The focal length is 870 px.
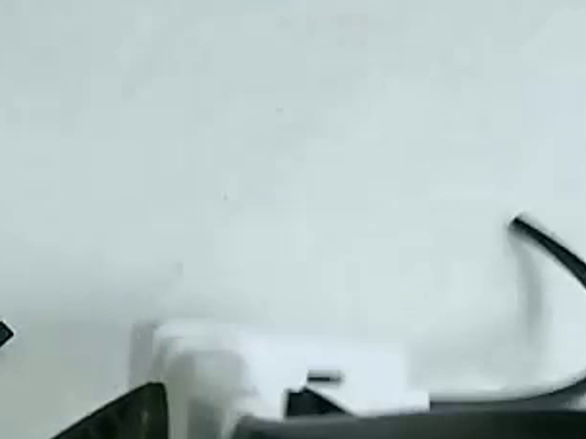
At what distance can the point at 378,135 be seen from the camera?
27.0 cm

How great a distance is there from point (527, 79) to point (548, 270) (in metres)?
0.065

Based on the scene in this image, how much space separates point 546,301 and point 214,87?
0.381ft

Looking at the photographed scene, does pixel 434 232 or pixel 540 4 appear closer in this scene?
pixel 434 232

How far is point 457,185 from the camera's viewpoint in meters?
0.264

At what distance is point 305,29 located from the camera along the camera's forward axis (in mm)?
288

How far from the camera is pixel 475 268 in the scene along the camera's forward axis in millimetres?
251

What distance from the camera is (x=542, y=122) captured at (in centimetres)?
27.7

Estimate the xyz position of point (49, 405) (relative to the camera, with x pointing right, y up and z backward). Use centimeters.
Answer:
(-6.4, -4.9, -22.1)

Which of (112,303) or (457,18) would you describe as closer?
(112,303)

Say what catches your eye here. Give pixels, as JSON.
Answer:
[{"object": "white socket", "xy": [253, 361]}]

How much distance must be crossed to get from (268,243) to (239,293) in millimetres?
18

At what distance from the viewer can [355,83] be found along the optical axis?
27.9 centimetres

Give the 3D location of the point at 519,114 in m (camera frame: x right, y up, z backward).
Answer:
(0.068, 0.031, -0.278)

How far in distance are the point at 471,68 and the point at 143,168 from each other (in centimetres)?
10.8

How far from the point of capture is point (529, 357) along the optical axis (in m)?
0.239

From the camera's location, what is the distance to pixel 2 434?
21.7cm
